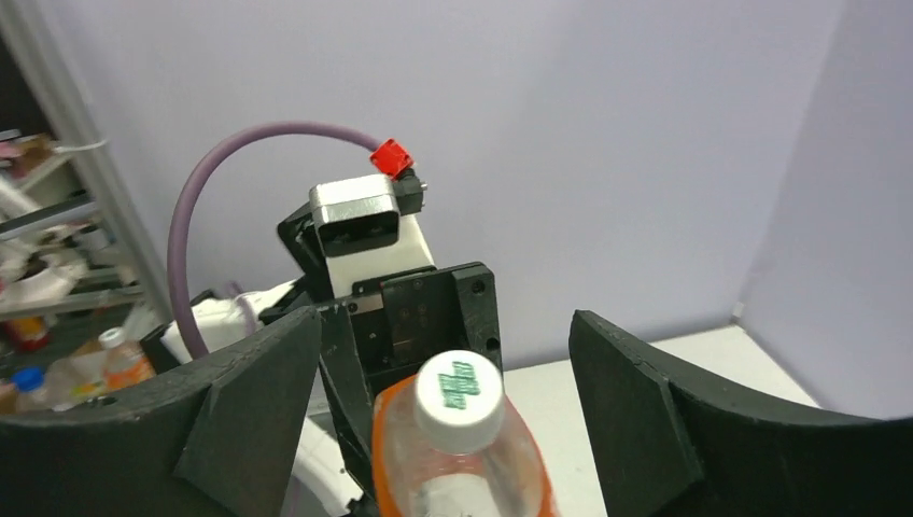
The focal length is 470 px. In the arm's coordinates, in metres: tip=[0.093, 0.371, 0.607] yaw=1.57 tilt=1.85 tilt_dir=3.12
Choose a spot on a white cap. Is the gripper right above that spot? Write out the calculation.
White cap: at (458, 382)
Spot straight below the gripper: (447, 365)
Gap right in the picture ≈ 0.003 m
Gap up in the picture ≈ -0.006 m
Picture right, in the arm's axes = (cos(yaw), sin(yaw)) = (cos(1.57), sin(1.57)) = (0.001, 1.000)
Picture up, in the arm's axes = (-sin(yaw), cos(yaw)) = (-1.000, 0.001)
Move = gap right · picture right + gap up · picture up = 0.003 · (0.001, 1.000) + (-0.006) · (-1.000, 0.001) = (0.006, 0.003) m
Target = tip + move = (0.093, 0.371) + (0.006, 0.003) = (0.099, 0.374) m
Distance to move = √(0.006² + 0.003²) = 0.007 m
Lined up (within 0.02 m)? 0.007 < 0.02, so yes
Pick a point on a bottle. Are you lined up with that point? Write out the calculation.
Bottle: at (464, 414)
Spot straight below the gripper: (447, 365)
Gap right in the picture ≈ 0.005 m
Gap up in the picture ≈ -0.016 m
Picture right, in the arm's axes = (cos(yaw), sin(yaw)) = (cos(1.57), sin(1.57)) = (0.001, 1.000)
Picture up, in the arm's axes = (-sin(yaw), cos(yaw)) = (-1.000, 0.001)
Move = gap right · picture right + gap up · picture up = 0.005 · (0.001, 1.000) + (-0.016) · (-1.000, 0.001) = (0.016, 0.005) m
Target = tip + move = (0.093, 0.371) + (0.016, 0.005) = (0.109, 0.376) m
Distance to move = √(0.016² + 0.005²) = 0.017 m
Lined up (within 0.02 m)? 0.017 < 0.02, so yes
